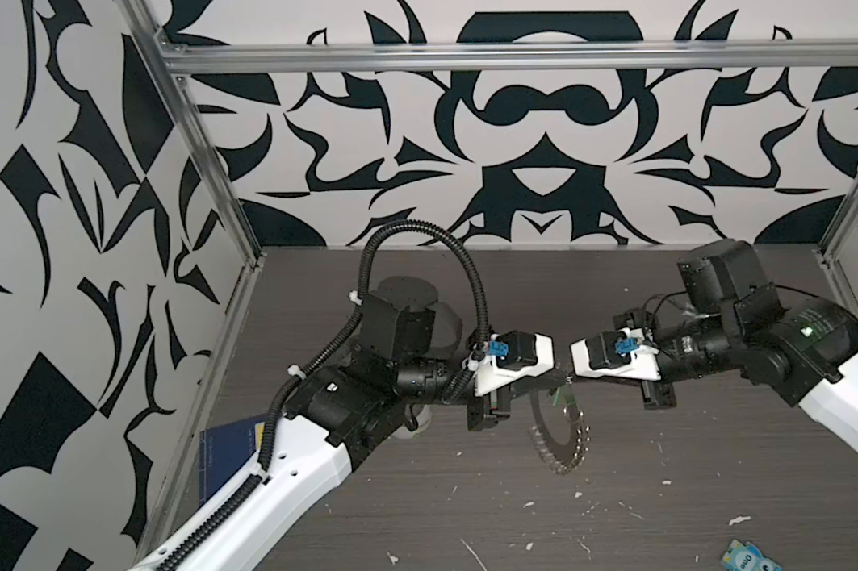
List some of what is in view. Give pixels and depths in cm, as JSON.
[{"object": "blue owl toy", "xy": [746, 561], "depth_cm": 83.3}]
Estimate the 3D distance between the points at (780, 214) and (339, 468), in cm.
103.4
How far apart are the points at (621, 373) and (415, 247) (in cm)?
79.3
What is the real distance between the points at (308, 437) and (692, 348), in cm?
35.3
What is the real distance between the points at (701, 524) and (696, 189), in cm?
62.2
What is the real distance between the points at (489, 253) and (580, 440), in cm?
62.6
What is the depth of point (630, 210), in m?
1.214
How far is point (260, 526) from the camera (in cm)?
44.9
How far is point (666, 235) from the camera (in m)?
1.256
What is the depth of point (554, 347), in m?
0.571
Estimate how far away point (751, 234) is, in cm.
125.9
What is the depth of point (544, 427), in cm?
78.2
